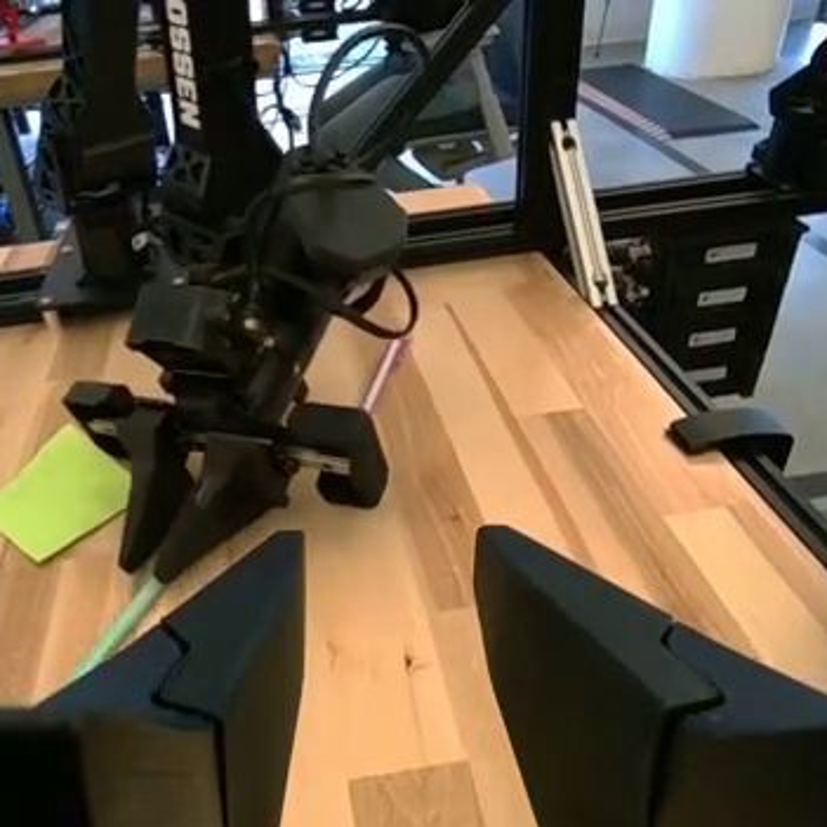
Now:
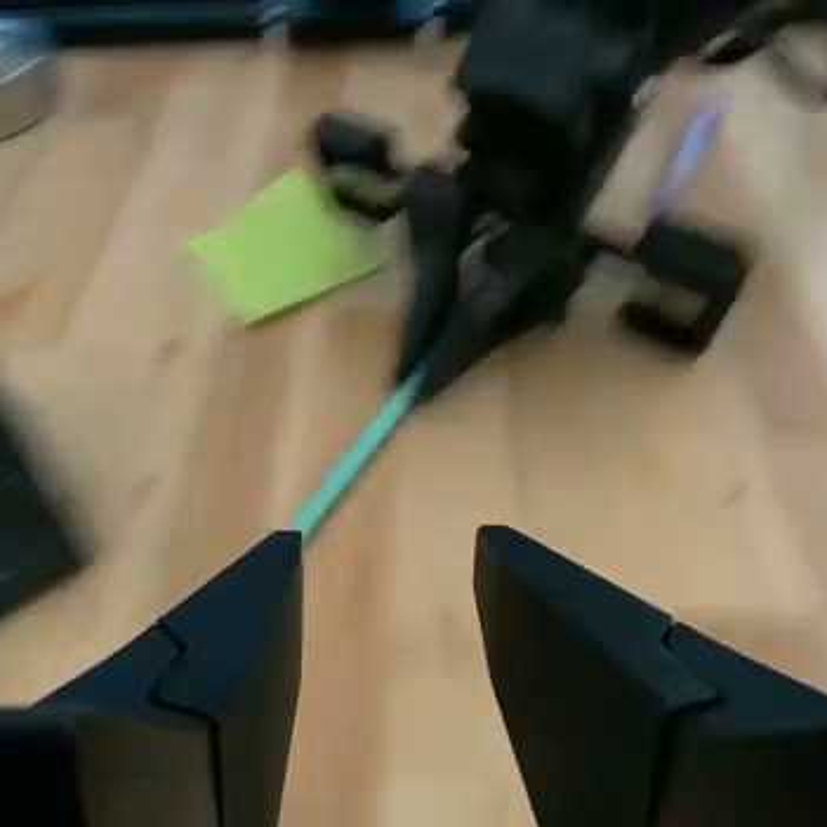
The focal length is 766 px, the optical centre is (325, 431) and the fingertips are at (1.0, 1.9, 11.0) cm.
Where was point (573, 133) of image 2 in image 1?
[226, 363]
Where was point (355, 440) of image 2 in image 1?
[101, 636]
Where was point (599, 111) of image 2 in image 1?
[239, 345]
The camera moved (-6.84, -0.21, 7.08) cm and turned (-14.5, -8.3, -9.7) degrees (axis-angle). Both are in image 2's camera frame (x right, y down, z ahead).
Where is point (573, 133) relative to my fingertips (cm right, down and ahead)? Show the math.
Same point in image 1: (226, 363)
Lens distortion: small
With the camera's turn undone = (226, 363) rotated by (14.5, 8.3, 9.7) degrees = (366, 153)
Disparity in x = 366 - 573 = -207 px
Pixels from centre = 366 - 325 = 41 px
Depth = (focal length * move right - pixels from centre * move ahead) / disparity = (766 * (-6.84) - 41 * 7.08) / (-207) = (-5239.44 - 290.28) / (-207) = -5529.72 / (-207) = 26.7 cm
Right of the camera = (x - centre x) * depth / focal length = (573 - 325) * 26.7 / 766 = 8.6 cm
Down from the camera = (y - centre y) * depth / focal length = (133 - 431) * 26.7 / 766 = -10.4 cm
From the fingertips = (right, down, depth) - fingertips = (8.6, -10.4, 26.7) - (1.0, 1.9, 11.0) = (7.6, -12.3, 15.7) cm
Would the fingertips close on that exact spot? no
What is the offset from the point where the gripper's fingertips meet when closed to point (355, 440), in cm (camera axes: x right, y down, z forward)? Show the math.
Same point in image 1: (101, 636)
Lens distortion: small
With the camera's turn undone = (101, 636) rotated by (14.5, 8.3, 9.7) degrees = (209, 406)
Disparity in x = 209 - 355 = -146 px
Pixels from centre = 209 - 325 = -116 px
Depth = (focal length * move right - pixels from centre * move ahead) / disparity = (766 * (-6.84) - (-116) * 7.08) / (-146) = (-5239.44 - (-821.28)) / (-146) = -4418.16 / (-146) = 30.3 cm
Right of the camera = (x - centre x) * depth / focal length = (355 - 325) * 30.3 / 766 = 1.2 cm
Down from the camera = (y - centre y) * depth / focal length = (440 - 431) * 30.3 / 766 = 0.4 cm
From the fingertips = (right, down, depth) - fingertips = (1.2, 0.4, 30.3) - (1.0, 1.9, 11.0) = (0.2, -1.5, 19.3) cm
Would the fingertips close on that exact spot? no
